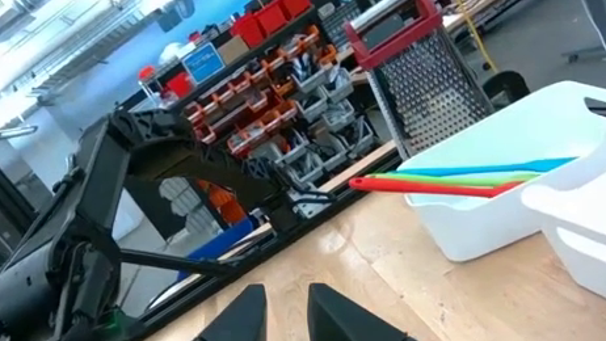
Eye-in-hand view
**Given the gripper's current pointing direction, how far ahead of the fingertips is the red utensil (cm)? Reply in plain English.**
35.4 cm along the approach axis.

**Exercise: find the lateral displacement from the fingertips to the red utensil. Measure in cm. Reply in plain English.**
14.5 cm to the right.

